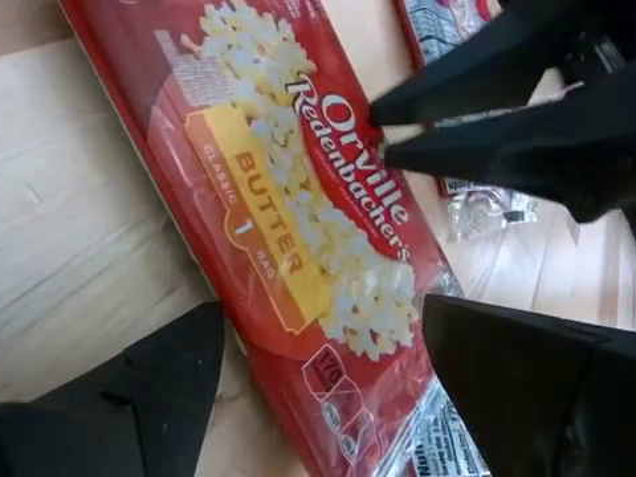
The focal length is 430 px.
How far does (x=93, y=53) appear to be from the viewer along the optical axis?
8.9 cm

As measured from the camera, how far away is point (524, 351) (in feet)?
0.23

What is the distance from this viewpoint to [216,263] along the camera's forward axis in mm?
99

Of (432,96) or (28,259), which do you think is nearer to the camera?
(28,259)

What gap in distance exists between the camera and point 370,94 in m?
0.19

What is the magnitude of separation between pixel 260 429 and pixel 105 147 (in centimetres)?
7.9

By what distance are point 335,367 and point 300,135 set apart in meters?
0.07

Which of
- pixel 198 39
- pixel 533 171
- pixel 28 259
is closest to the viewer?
pixel 28 259

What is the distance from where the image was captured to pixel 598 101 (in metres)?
0.13

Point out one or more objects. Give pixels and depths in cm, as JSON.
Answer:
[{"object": "popcorn bags", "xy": [292, 252], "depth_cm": 11.6}]

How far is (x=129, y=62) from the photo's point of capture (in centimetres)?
9.3

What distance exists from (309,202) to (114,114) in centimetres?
5.7

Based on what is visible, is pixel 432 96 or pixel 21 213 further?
pixel 432 96

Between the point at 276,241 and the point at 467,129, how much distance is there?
0.247ft

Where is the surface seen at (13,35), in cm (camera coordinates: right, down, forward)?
(-6.4, -4.3, 8.4)

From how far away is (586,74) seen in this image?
0.535ft

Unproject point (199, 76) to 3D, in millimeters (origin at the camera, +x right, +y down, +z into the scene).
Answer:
(-30, -41, 106)

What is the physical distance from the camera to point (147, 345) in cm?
7.8
